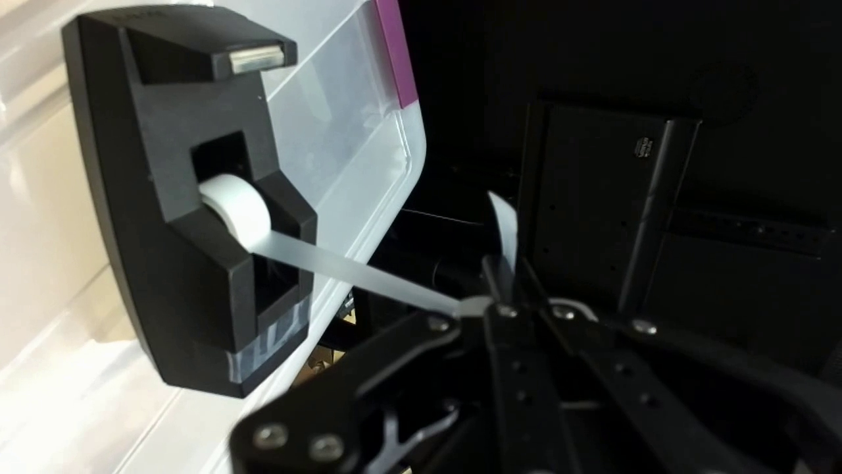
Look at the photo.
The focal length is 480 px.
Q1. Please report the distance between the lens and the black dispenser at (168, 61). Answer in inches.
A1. Approx. 6.2 in.

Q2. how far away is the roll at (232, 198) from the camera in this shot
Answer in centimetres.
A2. Approx. 20.2 cm.

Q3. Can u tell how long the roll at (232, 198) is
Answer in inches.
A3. Approx. 1.3 in.

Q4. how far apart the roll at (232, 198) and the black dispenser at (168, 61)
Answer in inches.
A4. Approx. 2.4 in.

